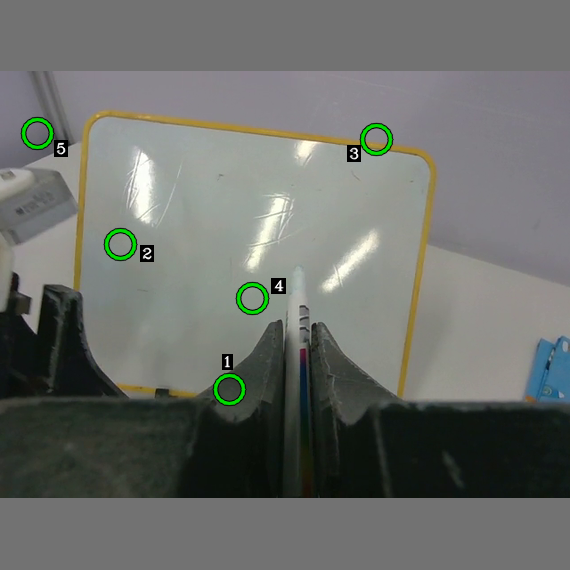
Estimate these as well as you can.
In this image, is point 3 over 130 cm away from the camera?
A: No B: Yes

A: No

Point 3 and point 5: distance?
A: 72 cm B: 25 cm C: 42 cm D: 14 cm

A: 72 cm

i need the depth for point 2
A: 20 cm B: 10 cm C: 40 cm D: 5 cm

C: 40 cm

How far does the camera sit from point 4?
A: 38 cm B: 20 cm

A: 38 cm

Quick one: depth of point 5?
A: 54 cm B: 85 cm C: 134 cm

B: 85 cm

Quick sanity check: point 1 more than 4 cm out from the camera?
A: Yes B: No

A: Yes

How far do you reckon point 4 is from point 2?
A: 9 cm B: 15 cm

B: 15 cm

